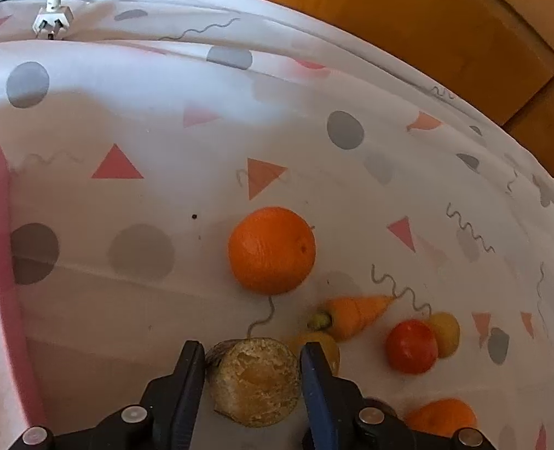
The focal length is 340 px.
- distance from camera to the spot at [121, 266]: 13.7 centimeters
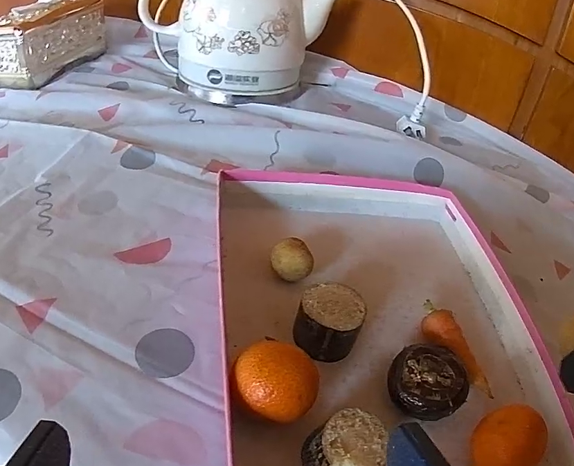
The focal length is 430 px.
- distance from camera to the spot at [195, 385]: 19.5 centimeters
